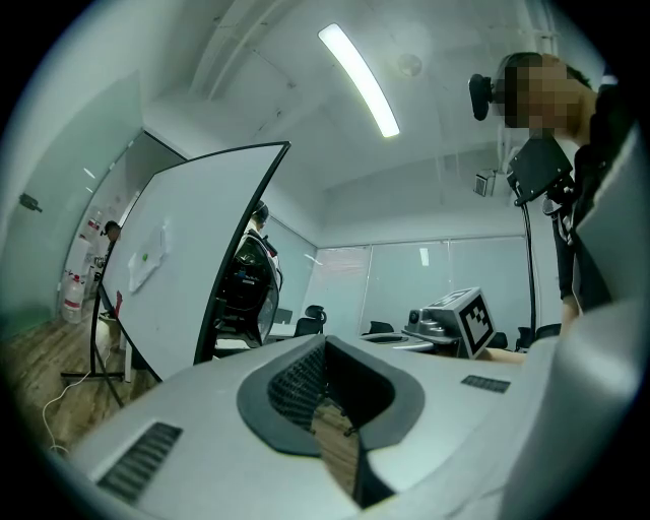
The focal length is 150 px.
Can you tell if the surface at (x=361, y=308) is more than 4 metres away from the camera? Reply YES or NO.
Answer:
NO
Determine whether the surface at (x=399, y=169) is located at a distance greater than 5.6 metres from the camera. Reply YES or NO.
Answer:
NO
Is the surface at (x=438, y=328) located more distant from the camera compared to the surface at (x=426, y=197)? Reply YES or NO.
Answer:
NO
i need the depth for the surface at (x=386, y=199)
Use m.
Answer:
roughly 2.36 metres
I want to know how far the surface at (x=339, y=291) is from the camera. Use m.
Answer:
roughly 2.36 metres
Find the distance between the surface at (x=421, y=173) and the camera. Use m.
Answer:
roughly 2.07 metres
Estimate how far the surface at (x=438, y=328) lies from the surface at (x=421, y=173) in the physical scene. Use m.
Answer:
roughly 2.81 metres
